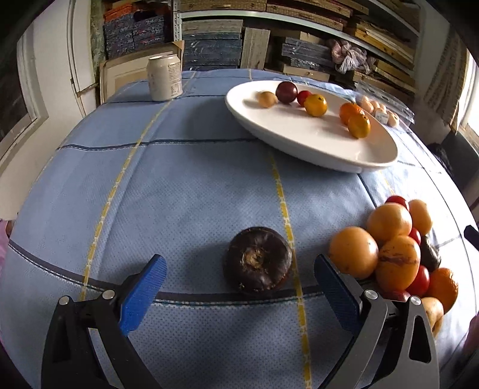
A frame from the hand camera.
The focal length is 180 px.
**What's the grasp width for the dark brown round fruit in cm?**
3.7 cm wide.

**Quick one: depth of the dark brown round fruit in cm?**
The camera is 10.0 cm from the dark brown round fruit.

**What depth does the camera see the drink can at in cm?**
24.8 cm or so.

